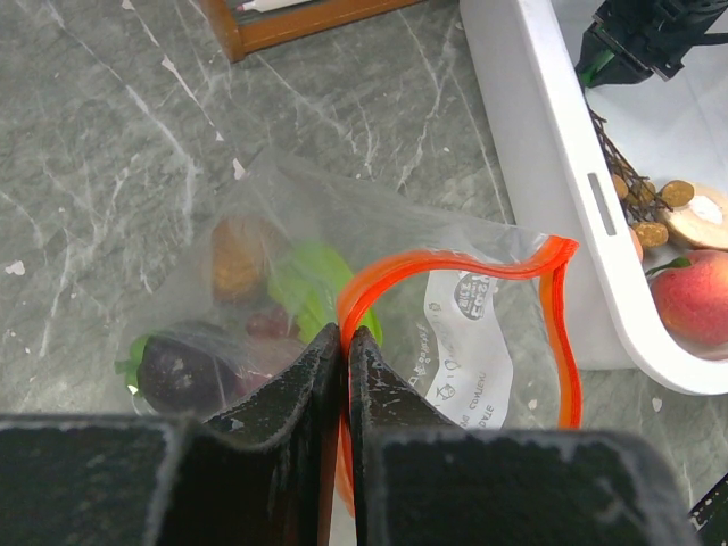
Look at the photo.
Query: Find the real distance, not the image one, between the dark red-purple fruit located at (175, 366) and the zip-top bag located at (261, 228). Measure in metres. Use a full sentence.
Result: The real-world distance between the dark red-purple fruit located at (175, 366) and the zip-top bag located at (261, 228) is approximately 0.123 m.
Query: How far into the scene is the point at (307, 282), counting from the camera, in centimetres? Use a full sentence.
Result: The point at (307, 282) has a depth from the camera of 37.7 cm.
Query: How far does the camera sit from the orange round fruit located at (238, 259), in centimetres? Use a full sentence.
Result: The camera is separated from the orange round fruit located at (238, 259) by 37.9 cm.
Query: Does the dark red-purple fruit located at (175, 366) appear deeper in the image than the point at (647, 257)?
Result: No.
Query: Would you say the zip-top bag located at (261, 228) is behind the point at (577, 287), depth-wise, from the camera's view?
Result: Yes.
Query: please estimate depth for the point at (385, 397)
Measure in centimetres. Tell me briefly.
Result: The point at (385, 397) is at a depth of 8.9 cm.
